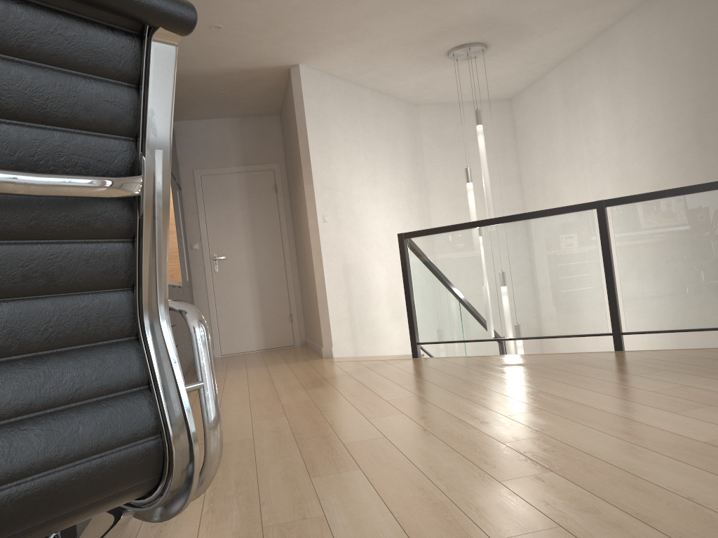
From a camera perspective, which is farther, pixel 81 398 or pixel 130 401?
pixel 130 401

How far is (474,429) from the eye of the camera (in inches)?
101

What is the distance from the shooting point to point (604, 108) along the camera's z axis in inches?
234

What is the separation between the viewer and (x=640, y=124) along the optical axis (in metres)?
5.44

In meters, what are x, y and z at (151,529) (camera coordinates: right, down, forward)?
(-0.62, 0.78, 1.85)

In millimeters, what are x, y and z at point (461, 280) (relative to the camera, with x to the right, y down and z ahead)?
(778, 88, 4712)

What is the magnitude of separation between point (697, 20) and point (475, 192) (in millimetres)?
3308

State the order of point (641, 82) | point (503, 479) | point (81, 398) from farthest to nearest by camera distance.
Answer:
point (641, 82)
point (503, 479)
point (81, 398)

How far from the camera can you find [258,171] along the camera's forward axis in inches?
282

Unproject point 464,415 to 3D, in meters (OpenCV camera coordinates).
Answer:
(0.48, 0.66, 2.82)

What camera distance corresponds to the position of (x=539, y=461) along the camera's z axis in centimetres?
205

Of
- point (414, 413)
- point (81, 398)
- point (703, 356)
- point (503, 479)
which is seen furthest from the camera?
point (703, 356)

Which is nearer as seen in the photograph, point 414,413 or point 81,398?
point 81,398

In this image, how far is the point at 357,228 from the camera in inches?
244

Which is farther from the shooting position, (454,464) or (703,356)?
(703,356)

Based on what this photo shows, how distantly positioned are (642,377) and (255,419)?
2.01 meters

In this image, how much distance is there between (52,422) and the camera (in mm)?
634

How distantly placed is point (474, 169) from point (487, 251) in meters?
3.31

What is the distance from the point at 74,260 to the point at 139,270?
8 cm

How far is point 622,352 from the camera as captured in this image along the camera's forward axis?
401cm

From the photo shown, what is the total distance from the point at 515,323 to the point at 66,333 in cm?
411

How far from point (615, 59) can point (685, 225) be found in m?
2.48

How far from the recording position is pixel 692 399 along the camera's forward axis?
261cm
